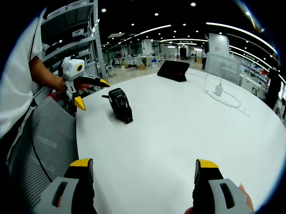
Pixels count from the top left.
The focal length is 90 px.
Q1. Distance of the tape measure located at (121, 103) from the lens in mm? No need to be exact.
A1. 253

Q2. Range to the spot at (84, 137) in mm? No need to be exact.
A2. 222

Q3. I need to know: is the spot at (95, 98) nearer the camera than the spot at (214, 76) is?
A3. yes

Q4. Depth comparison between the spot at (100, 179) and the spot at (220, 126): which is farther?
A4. spot at (220, 126)

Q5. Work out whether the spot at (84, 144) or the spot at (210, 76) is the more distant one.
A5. spot at (210, 76)

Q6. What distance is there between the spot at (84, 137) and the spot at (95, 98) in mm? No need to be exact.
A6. 249

